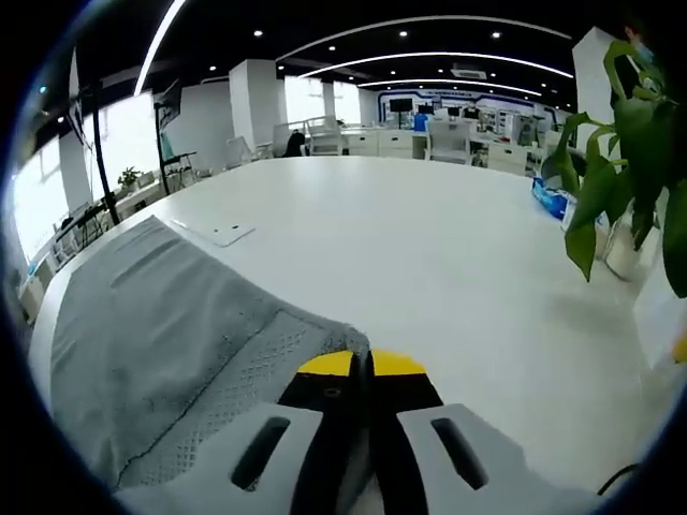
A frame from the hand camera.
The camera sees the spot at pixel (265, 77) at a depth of 332.5 cm.
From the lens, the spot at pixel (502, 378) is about 9.4 cm away.
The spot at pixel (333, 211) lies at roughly 31.2 cm from the camera.
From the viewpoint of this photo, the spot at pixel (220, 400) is 9.1 cm away.
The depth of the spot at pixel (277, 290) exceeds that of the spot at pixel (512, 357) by 7.3 cm.
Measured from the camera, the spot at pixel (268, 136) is 389.6 cm away.
